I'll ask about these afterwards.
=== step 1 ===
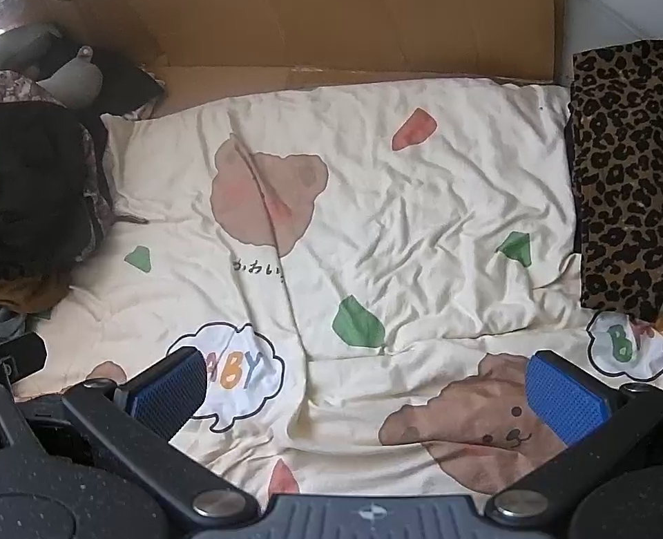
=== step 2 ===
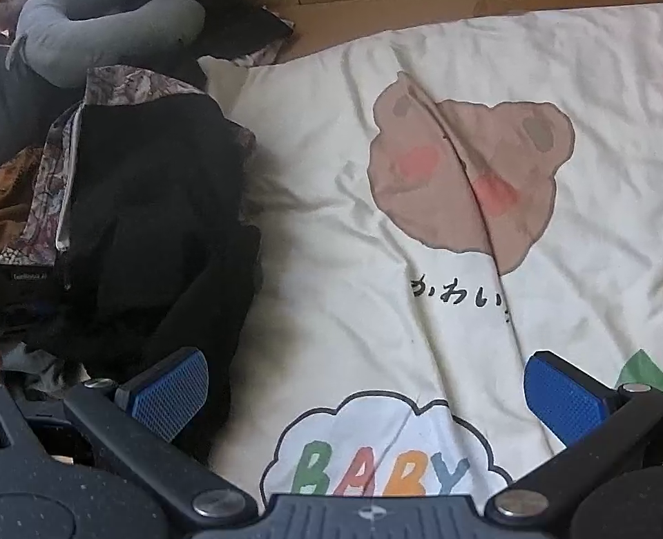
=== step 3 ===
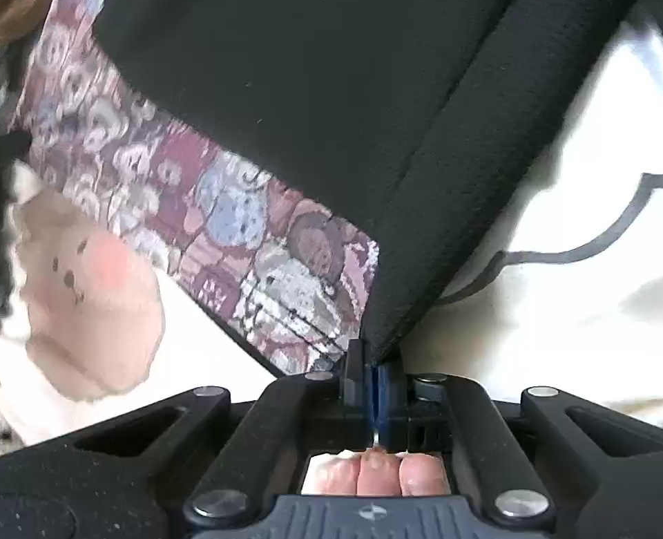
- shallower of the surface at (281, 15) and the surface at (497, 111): The surface at (497, 111).
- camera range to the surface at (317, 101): 7.0 inches.
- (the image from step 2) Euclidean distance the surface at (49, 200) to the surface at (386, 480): 18.0 inches.
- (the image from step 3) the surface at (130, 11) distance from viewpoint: 9.6 inches.
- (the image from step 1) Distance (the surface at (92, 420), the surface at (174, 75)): 39.1 inches.
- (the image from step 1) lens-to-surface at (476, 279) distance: 22.8 inches.
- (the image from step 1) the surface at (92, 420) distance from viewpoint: 3.1 inches.
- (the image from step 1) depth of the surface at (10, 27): 32.4 inches.
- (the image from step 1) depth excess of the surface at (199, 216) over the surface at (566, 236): 6.9 inches.
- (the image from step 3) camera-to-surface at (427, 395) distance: 4.1 inches.
